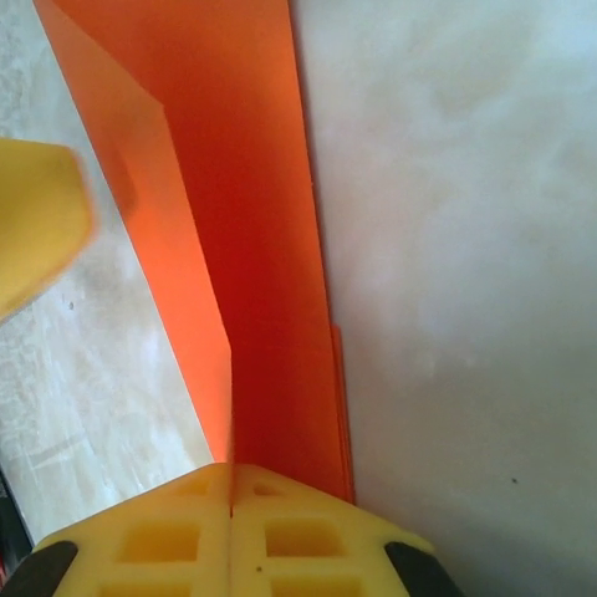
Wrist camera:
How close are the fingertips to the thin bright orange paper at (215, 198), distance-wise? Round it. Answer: 6 cm
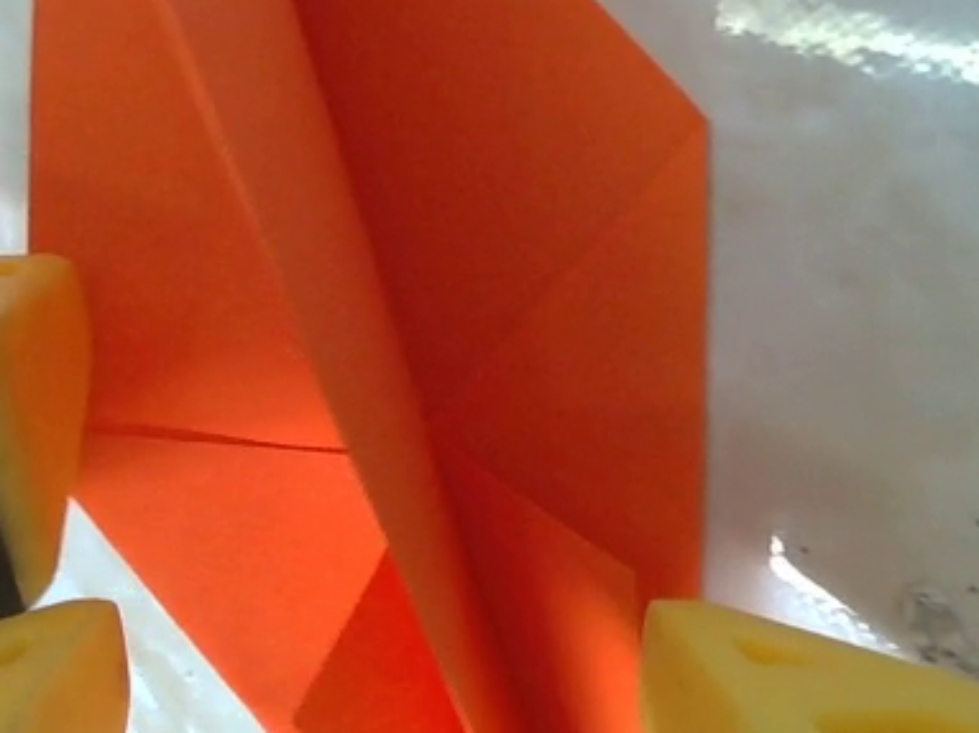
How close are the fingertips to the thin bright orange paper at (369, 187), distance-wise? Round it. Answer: 6 cm
